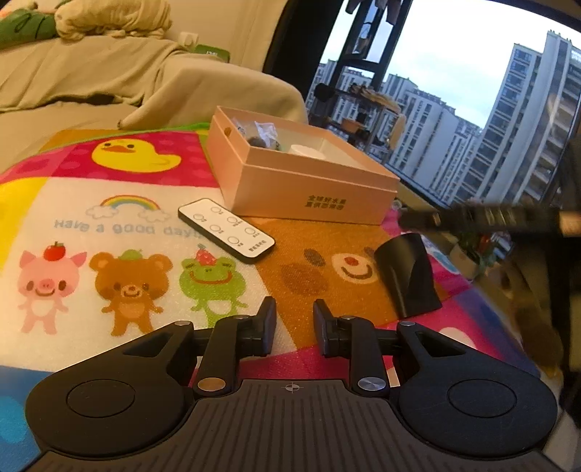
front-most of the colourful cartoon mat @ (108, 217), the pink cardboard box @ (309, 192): colourful cartoon mat
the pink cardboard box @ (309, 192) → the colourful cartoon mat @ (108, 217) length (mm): 187
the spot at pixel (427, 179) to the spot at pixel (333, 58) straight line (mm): 1948
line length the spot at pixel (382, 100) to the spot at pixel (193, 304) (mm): 2307
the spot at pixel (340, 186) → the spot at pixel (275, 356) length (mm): 190
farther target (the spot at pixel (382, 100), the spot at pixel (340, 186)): spot at pixel (382, 100)
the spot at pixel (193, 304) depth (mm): 155
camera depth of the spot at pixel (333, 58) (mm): 2832
